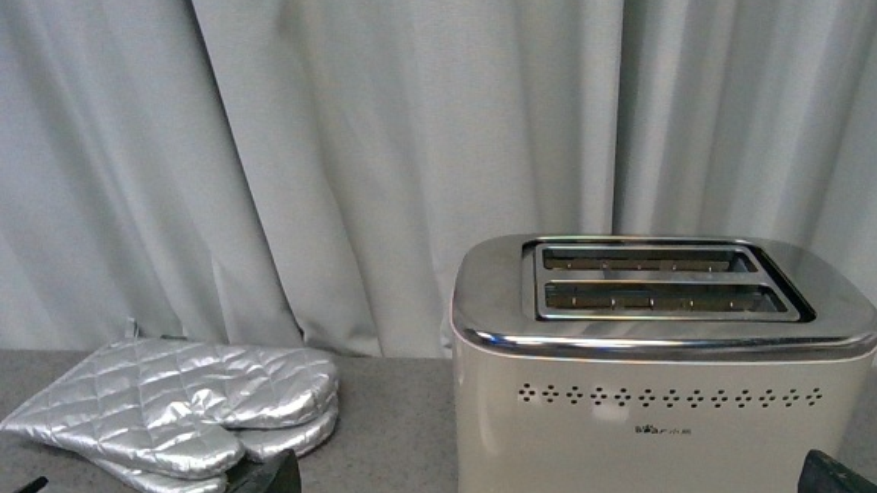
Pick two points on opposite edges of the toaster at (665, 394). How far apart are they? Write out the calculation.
True size ≈ 23.0 cm
Opposite edges: (456, 392), (856, 397)
Apparent size = sqrt((856 - 456)^2 + (397 - 392)^2) = 400 px
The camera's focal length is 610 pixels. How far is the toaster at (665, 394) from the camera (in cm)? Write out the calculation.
Distance from the camera = focal length * true size / apparent size = 610 * 23.0 / 400 = 35.1 cm
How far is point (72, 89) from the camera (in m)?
0.522
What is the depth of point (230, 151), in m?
0.520
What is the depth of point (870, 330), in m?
0.329
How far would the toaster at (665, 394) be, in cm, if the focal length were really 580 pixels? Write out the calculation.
Distance from the camera = focal length * true size / apparent size = 580 * 23.0 / 400 = 33.4 cm
